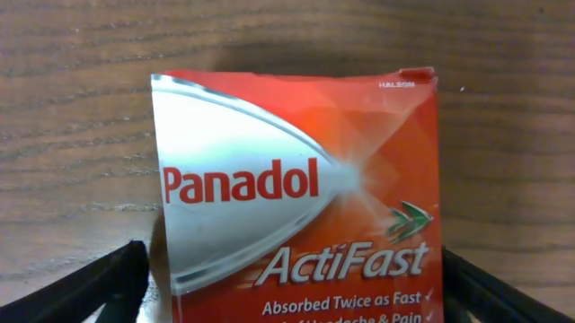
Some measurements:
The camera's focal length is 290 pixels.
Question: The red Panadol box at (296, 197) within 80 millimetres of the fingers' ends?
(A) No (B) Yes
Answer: (B) Yes

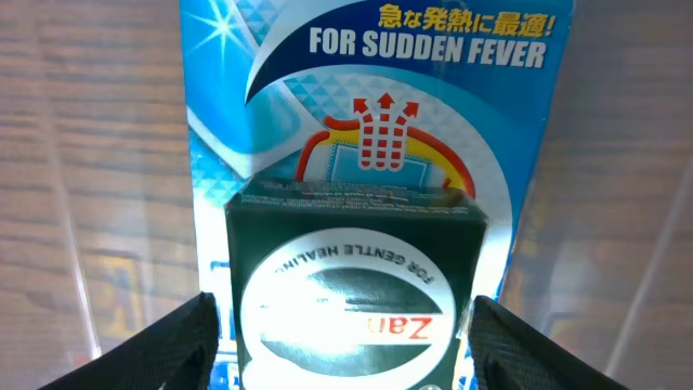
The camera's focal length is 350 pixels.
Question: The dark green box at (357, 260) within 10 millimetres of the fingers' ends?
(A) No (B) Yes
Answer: (A) No

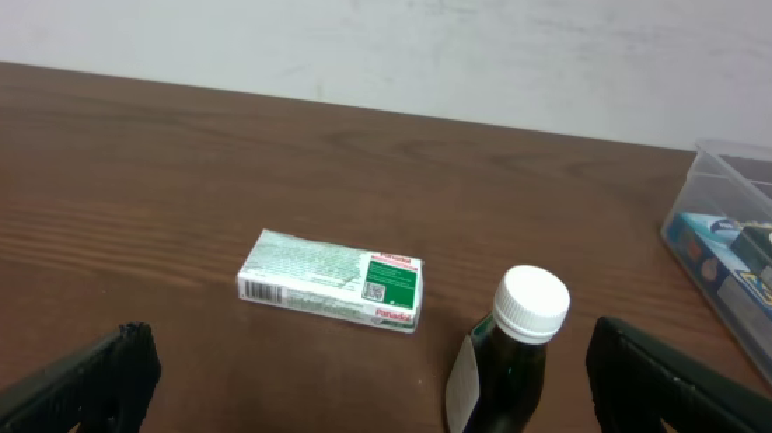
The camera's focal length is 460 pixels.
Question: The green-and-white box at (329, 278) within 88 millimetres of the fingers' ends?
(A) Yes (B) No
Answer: (B) No

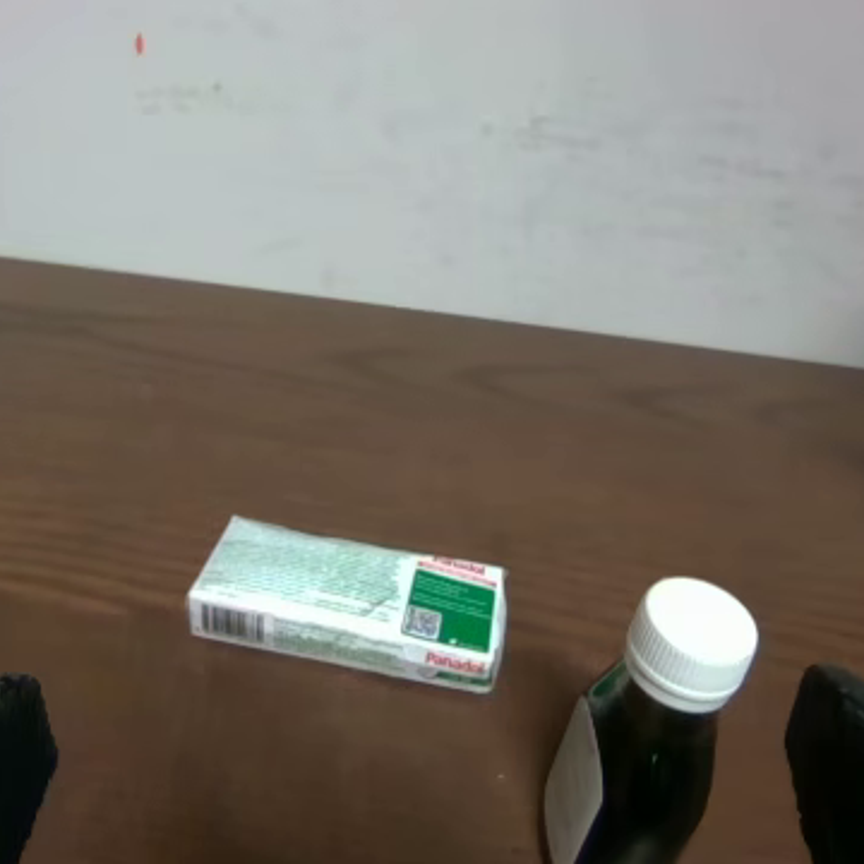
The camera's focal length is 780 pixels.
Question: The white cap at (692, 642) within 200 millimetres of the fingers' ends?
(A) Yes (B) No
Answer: (A) Yes

